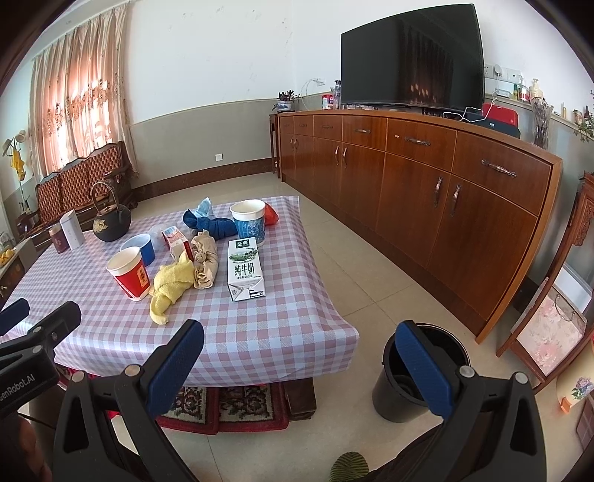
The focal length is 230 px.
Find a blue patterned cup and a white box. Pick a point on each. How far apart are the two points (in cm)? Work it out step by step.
Blue patterned cup: at (252, 221), depth ≈ 42.7 cm
White box: at (244, 275), depth ≈ 33.1 cm
Gap in the image plane ≈ 9.4 cm
Depth gap = 42.7 - 33.1 = 9.6 cm
Straight-line distance = √(gap in the image plane² + depth gap²) = √(9.4² + 9.6²) = 13.4 cm
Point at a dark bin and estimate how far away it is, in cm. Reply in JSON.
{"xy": [397, 397], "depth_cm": 41.8}
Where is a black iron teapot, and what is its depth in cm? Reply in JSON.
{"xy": [112, 221], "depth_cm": 51.0}
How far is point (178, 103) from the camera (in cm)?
194.3
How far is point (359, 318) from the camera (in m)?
0.869
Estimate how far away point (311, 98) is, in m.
2.012
